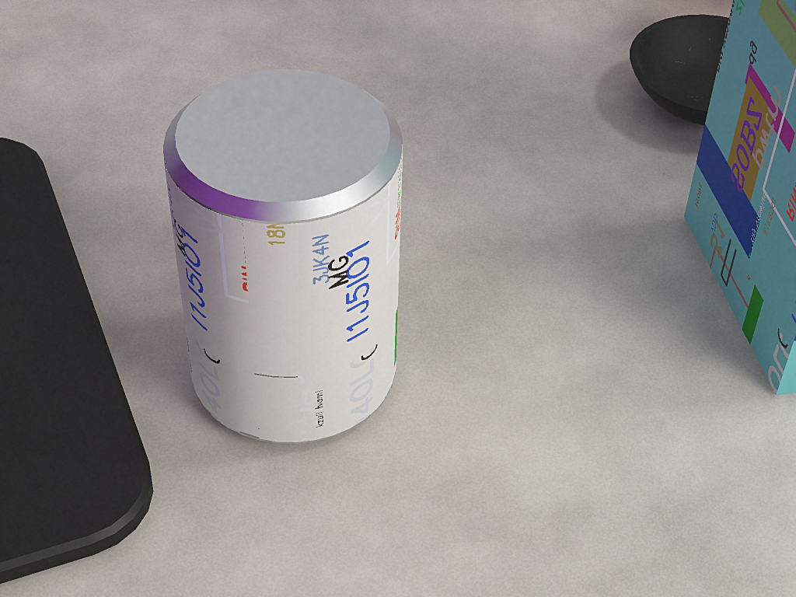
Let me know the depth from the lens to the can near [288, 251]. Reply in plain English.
Looking through the camera, the can near [288, 251] is about 40.4 cm away.

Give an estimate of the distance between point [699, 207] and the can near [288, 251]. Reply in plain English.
The vector from point [699, 207] to the can near [288, 251] has a length of 20.8 cm.

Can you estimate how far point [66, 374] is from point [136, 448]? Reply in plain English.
Going straight from point [136, 448] to point [66, 374] covers 4.4 cm.

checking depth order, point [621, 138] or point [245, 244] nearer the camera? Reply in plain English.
In the depth comparison of point [621, 138] and point [245, 244], the closer one is point [245, 244].

